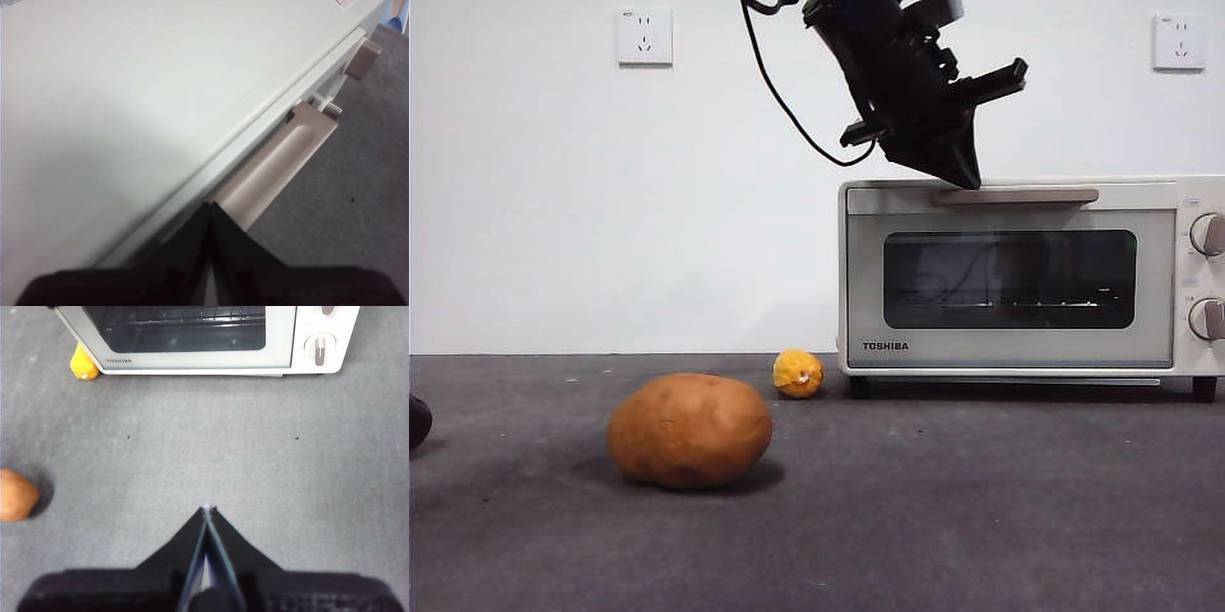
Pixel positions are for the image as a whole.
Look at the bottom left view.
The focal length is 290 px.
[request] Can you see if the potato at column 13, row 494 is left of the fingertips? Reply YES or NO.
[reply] YES
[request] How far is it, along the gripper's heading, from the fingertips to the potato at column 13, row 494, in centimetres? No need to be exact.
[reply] About 22 centimetres along the axis.
